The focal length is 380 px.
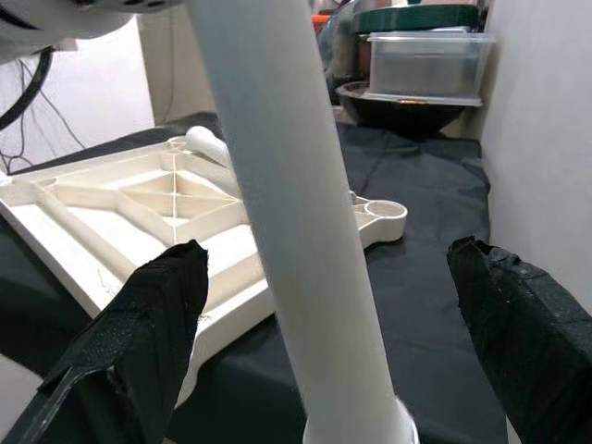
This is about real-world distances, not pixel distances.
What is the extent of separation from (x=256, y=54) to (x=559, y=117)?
0.45 metres

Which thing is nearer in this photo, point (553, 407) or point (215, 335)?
point (553, 407)

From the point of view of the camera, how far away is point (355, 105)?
3.205 feet

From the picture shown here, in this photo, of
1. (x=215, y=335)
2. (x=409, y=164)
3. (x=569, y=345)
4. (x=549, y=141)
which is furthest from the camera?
(x=409, y=164)

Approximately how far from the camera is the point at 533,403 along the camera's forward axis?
0.239 ft

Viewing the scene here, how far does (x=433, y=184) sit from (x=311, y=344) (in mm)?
583

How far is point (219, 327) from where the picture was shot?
33.0 centimetres

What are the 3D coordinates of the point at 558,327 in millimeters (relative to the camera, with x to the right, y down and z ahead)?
(44, 19, 66)

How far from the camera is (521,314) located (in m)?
0.07

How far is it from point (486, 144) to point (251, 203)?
78.6cm

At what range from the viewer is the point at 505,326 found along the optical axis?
0.261 feet

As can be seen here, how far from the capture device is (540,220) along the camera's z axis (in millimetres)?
454

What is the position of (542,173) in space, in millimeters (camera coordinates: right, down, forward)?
(291, -52, 459)

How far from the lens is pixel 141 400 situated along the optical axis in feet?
0.22

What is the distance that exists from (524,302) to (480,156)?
2.518 feet

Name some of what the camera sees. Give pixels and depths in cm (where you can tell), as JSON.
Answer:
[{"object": "leg", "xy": [296, 231], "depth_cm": 11.0}, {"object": "dark bowl", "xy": [405, 116]}]

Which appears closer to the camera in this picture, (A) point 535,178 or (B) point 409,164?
(A) point 535,178

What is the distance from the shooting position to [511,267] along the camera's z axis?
82mm
